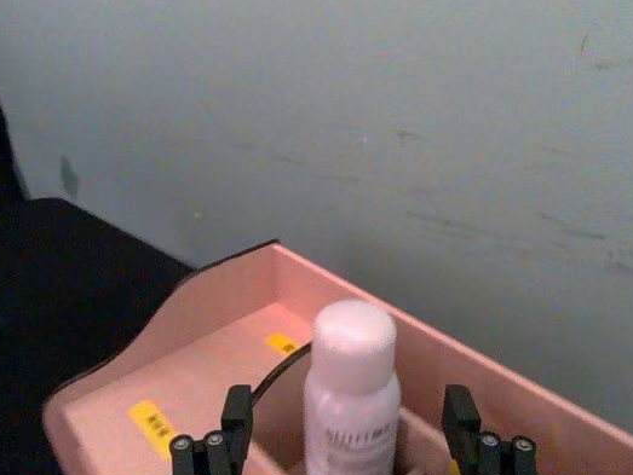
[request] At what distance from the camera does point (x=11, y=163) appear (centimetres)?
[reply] ~90.7 cm
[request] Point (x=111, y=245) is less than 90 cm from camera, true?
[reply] yes
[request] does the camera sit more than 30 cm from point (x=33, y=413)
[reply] yes
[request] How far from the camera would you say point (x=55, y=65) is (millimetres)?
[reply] ~663 mm
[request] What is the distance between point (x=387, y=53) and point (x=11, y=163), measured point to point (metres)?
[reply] ~0.850 m
